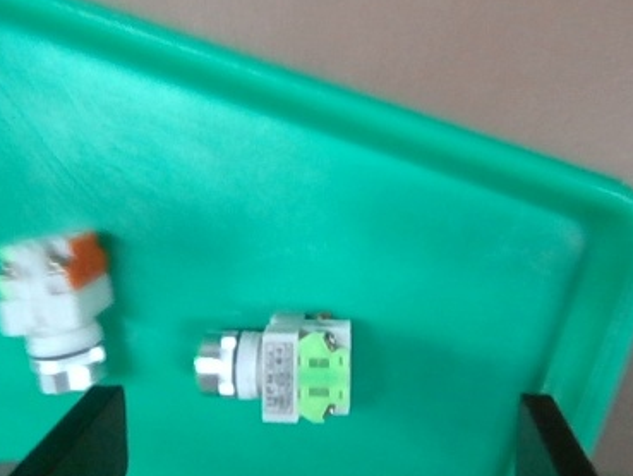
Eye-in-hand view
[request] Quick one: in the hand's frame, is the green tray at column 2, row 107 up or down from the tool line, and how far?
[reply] Up: 8.2 cm.
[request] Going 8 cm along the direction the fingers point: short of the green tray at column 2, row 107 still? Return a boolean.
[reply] True
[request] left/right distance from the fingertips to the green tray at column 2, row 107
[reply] Left: 14.4 cm.
